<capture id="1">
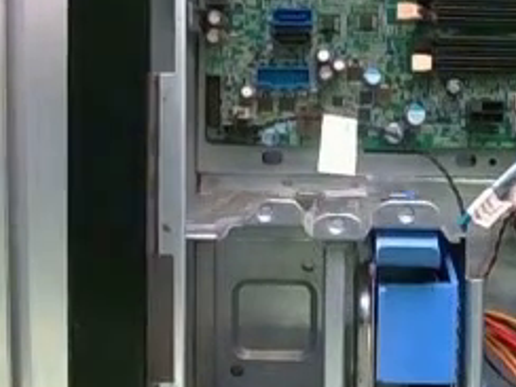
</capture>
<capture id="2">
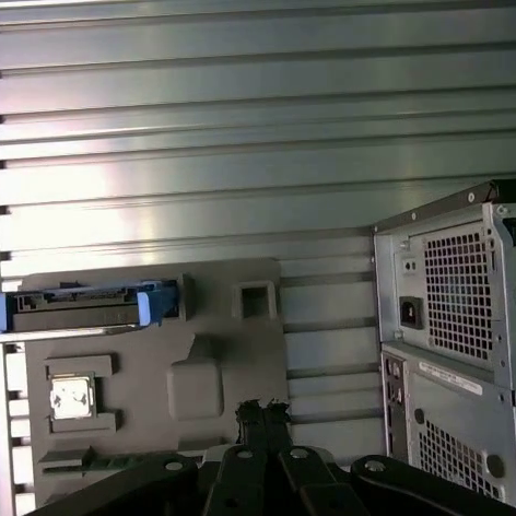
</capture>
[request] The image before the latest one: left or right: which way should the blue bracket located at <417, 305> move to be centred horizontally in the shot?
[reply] Left.
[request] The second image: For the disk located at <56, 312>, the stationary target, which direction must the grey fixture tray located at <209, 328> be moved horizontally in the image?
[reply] Left.
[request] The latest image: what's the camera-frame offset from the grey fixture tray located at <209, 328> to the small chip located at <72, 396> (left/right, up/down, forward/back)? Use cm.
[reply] 10.9 cm to the left; 5.2 cm down; 1.9 cm back.
